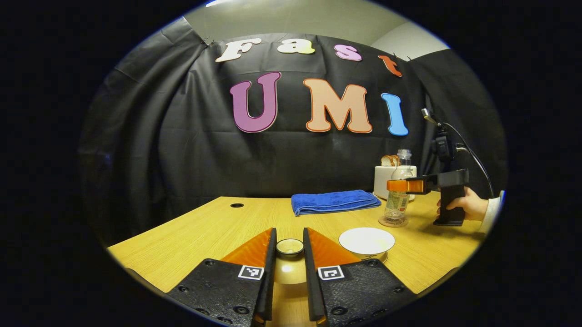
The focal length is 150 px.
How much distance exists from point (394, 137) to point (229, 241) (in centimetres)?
83.3

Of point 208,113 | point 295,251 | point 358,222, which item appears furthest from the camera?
point 208,113

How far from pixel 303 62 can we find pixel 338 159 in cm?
60.7

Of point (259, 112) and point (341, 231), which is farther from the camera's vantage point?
point (259, 112)

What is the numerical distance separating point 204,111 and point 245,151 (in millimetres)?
306

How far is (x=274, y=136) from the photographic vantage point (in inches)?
24.30

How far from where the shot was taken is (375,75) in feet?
1.91

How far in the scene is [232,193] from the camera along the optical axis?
64.5cm

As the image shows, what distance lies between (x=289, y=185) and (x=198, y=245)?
484 mm

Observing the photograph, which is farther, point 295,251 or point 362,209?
point 362,209

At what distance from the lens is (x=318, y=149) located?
2.042 ft

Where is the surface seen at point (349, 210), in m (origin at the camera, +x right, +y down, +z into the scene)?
(0.198, 0.167, 0.433)

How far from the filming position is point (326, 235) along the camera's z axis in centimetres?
28.5

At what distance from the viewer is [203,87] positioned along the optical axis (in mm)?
537

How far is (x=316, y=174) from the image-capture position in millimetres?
633

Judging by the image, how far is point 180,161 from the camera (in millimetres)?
519

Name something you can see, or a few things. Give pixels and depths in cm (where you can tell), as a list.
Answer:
- round coaster (393, 223): 26.9 cm
- desk (191, 236): 22.3 cm
- teacup lid (289, 247): 10.8 cm
- open white teacup (367, 240)
- water bottle (397, 203)
- folded blue towel (334, 201): 50.3 cm

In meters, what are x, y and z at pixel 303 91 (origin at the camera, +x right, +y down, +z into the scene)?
(0.064, -0.392, 0.590)
